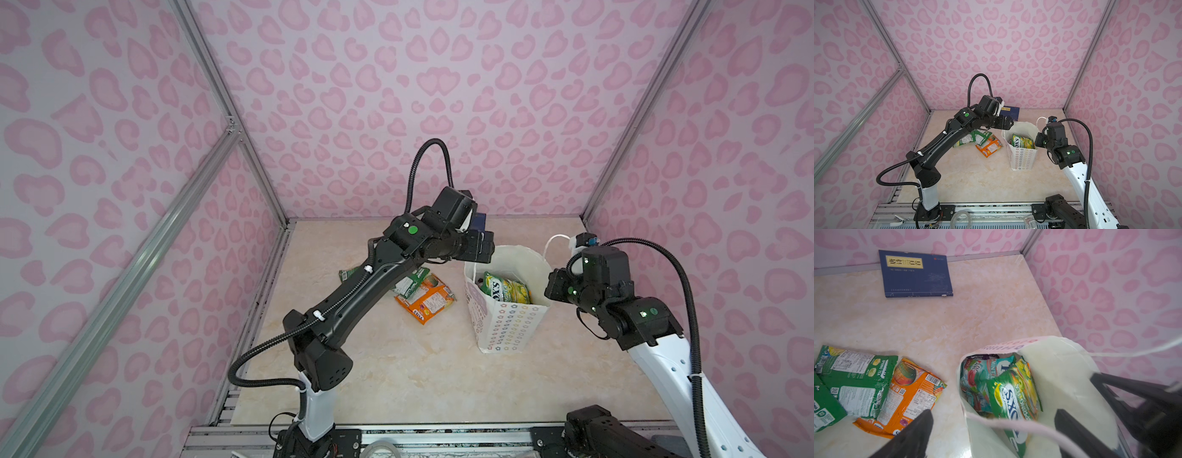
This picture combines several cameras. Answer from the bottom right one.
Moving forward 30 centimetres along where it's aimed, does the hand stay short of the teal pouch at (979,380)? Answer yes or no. no
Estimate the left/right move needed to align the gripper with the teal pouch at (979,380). left 2.7 centimetres
